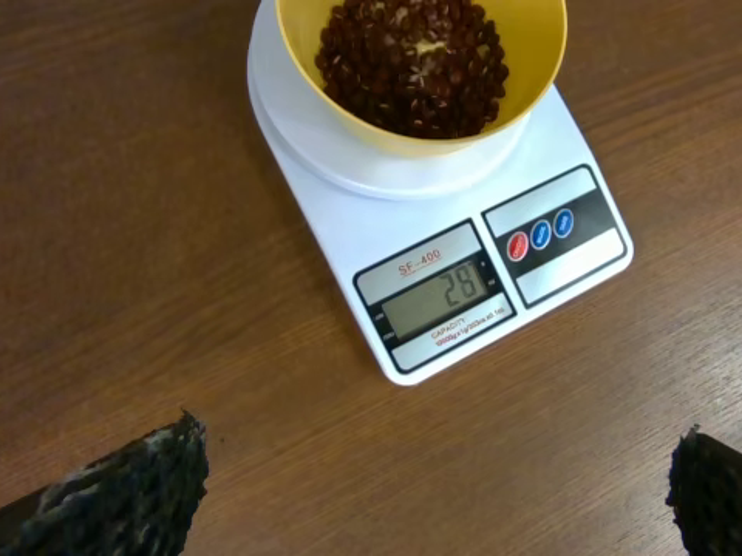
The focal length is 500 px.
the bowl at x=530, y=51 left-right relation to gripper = right
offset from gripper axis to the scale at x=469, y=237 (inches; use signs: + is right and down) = (+0.5, +0.9)
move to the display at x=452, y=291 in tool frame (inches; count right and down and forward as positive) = (+0.1, +1.8, +6.1)
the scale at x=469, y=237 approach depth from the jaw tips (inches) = 6.7
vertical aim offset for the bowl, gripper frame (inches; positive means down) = -2.5
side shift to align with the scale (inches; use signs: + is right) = +0.5
